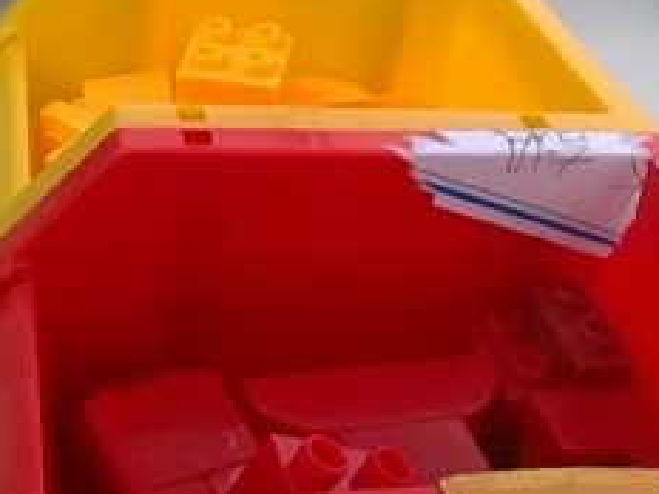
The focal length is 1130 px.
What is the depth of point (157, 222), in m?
0.26
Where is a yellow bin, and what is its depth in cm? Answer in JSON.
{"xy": [169, 26], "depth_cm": 36.9}
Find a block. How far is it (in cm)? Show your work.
Position in the image: (231, 66)
Edges: (183, 61), (288, 61)
Span in pixels = 288 - 183 = 105 px
Physical span: about 3.3 cm
Distance from the camera = focal length * physical span / span in pixels = 1130 * 3.3 / 105 = 35.5 cm
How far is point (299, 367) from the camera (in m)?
0.29
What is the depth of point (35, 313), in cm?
26.2
